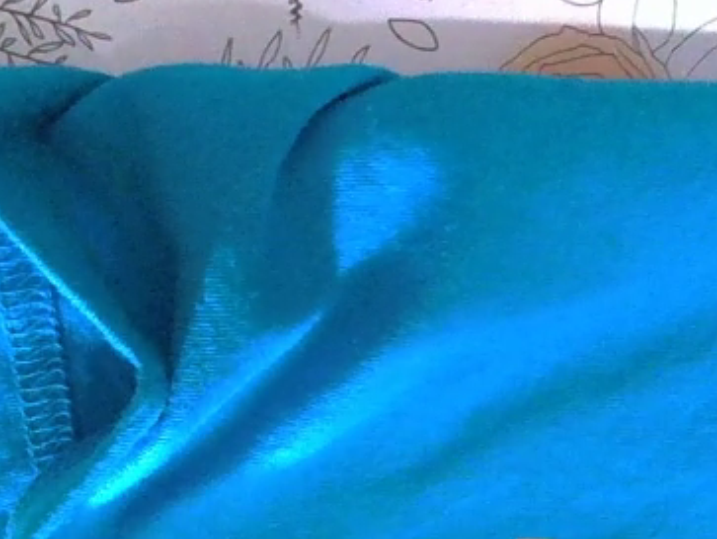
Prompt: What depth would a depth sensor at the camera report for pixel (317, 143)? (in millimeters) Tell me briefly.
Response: Around 122 millimetres.

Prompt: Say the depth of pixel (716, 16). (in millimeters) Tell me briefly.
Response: About 140 millimetres from the camera.

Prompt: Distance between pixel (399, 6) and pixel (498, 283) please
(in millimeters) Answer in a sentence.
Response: That's roughly 50 millimetres.

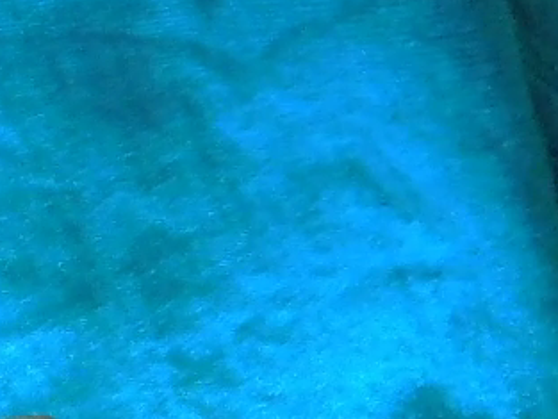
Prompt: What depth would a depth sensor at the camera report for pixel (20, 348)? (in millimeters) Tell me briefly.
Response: Around 130 millimetres.

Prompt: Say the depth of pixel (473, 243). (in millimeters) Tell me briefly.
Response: About 91 millimetres from the camera.

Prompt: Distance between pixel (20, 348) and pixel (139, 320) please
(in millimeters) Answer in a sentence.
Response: That's roughly 25 millimetres.

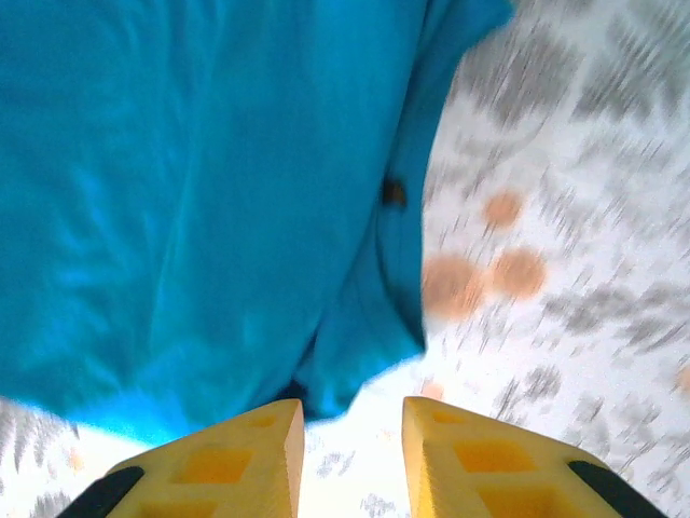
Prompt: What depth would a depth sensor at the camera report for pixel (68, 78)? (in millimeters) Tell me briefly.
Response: Around 304 millimetres.

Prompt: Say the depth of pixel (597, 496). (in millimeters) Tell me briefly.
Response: About 55 millimetres from the camera.

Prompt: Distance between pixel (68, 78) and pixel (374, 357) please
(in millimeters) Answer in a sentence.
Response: That's roughly 297 millimetres.

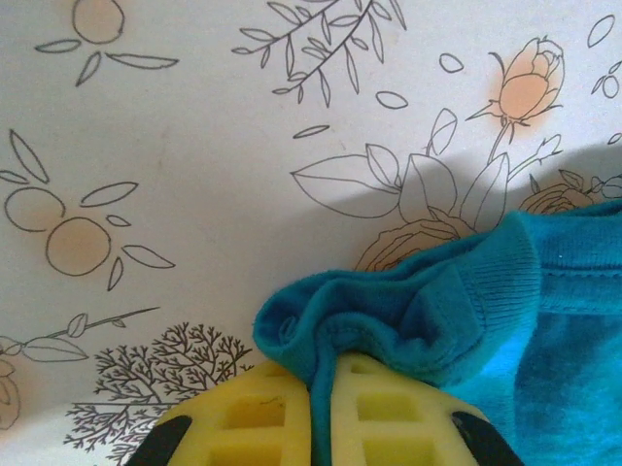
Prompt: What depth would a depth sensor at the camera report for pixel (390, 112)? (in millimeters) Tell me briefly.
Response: Around 82 millimetres.

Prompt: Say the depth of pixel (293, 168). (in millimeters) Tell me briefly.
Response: About 81 millimetres from the camera.

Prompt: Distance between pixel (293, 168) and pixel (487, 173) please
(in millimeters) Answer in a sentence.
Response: That's roughly 48 millimetres.

